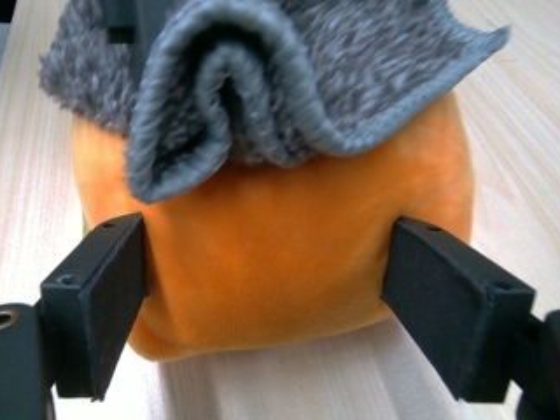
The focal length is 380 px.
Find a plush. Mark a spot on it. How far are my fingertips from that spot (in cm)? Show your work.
Where the fingertips would meet: pixel (257, 232), depth ≈ 11.2 cm
Plush: pixel (247, 130), depth ≈ 7.2 cm
Ahead = object depth - fingertip depth = 7.2 - 11.2 = -4.0 cm
Right of the fingertips ≈ -0.5 cm
Down from the fingertips ≈ -2.2 cm
Straight-line distance = √(ahead² + right² + down²) = √((-4.0)² + (-0.5)² + (-2.2)²) = 4.6 cm
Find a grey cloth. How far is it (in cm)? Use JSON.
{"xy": [286, 81], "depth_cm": 6.6}
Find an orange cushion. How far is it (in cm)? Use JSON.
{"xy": [266, 242], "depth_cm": 9.8}
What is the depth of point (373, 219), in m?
0.09
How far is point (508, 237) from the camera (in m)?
0.17
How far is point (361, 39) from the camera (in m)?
0.08
